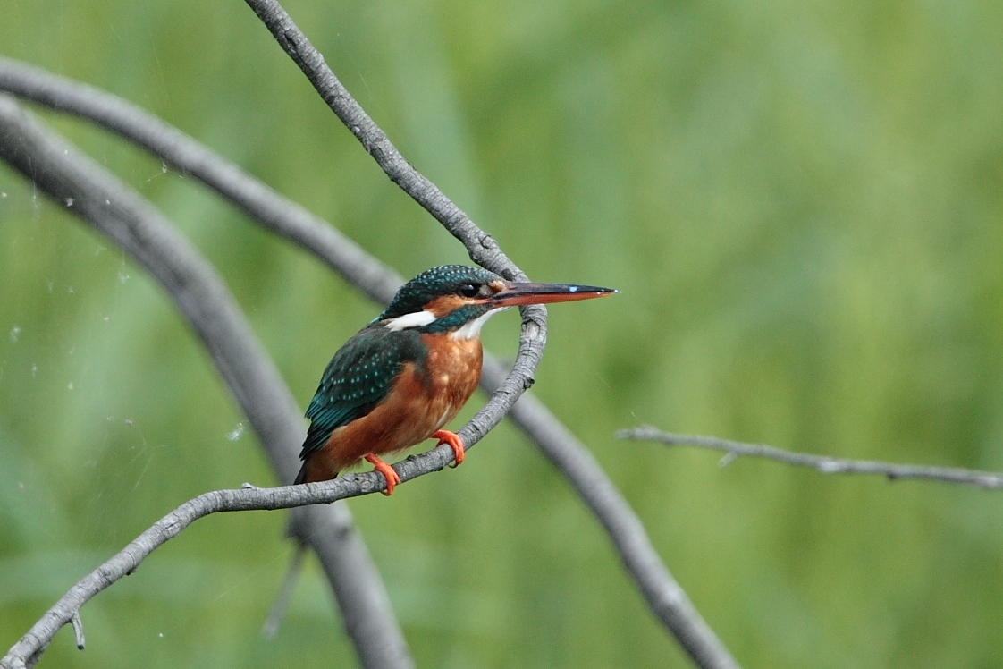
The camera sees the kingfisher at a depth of 54 cm.
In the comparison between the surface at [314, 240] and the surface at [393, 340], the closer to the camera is the surface at [393, 340].
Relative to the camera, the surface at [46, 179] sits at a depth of 68 cm.
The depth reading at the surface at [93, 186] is 68 cm.
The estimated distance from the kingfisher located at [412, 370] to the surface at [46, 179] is 22 cm.
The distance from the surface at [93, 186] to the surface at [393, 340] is 20 cm.
